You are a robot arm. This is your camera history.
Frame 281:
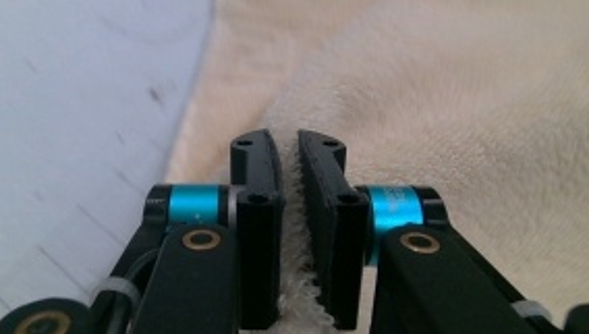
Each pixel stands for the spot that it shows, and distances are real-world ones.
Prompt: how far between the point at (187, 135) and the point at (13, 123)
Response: roughly 7.2 centimetres

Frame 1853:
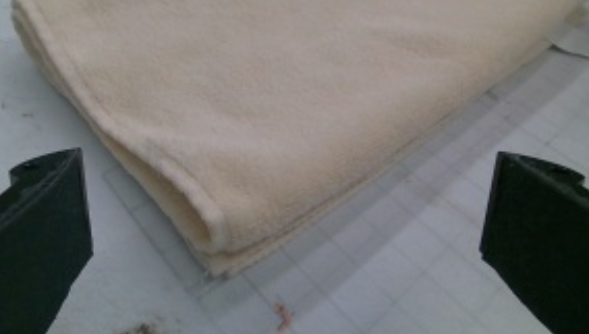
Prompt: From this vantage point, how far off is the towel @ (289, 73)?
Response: roughly 22.1 centimetres

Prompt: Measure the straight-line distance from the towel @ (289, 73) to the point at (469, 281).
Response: roughly 12.1 centimetres

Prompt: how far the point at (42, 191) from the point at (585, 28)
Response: roughly 39.4 centimetres

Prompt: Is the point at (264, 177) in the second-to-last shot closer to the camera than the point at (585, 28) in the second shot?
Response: yes

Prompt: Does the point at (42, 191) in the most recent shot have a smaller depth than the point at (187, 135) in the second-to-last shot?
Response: yes

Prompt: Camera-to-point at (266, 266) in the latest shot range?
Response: roughly 18.0 centimetres

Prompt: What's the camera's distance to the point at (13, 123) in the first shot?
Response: roughly 17.1 centimetres

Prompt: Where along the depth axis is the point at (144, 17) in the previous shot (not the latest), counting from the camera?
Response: roughly 21.6 centimetres

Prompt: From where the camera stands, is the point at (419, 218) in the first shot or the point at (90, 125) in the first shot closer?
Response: the point at (419, 218) in the first shot

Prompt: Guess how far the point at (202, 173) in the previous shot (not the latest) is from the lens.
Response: roughly 18.1 centimetres

